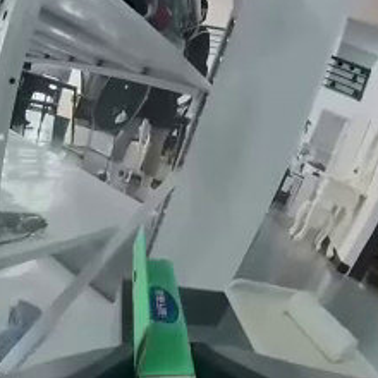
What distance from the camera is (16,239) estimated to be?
394 mm

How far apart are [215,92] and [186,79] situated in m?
0.11

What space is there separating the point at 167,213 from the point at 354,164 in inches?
108.50

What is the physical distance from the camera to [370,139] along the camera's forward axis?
2533 millimetres

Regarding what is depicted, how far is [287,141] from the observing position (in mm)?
549

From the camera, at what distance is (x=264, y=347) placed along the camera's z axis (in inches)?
8.28

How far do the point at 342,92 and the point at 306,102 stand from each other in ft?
18.29

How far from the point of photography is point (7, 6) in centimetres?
18.9

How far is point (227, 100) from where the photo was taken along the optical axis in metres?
0.58

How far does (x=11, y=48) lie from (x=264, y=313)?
375 mm

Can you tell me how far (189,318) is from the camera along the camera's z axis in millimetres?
284

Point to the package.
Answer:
[162,365]

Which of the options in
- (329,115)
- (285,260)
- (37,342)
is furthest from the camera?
(329,115)

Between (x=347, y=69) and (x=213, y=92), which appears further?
(x=347, y=69)

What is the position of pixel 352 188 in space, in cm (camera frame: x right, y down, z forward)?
(160.5, -3.2, 236.5)

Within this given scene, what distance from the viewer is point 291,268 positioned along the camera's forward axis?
207.9 cm

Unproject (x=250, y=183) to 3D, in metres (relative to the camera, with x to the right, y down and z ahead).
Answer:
(0.137, -0.014, 0.581)

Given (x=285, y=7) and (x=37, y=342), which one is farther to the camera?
(x=285, y=7)
